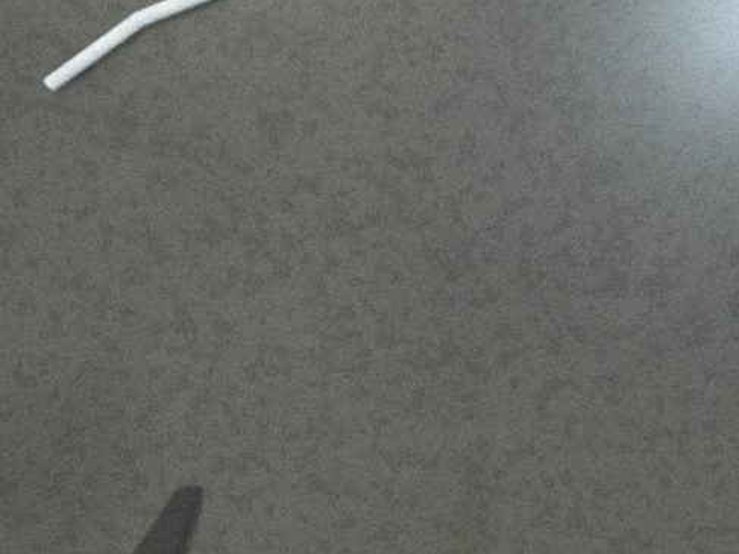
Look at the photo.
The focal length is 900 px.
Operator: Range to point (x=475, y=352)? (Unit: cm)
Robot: 24.8
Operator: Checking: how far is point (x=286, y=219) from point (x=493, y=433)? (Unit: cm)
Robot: 8.3
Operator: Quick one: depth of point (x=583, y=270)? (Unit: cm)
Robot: 24.1
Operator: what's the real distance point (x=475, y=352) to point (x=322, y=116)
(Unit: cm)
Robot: 7.7
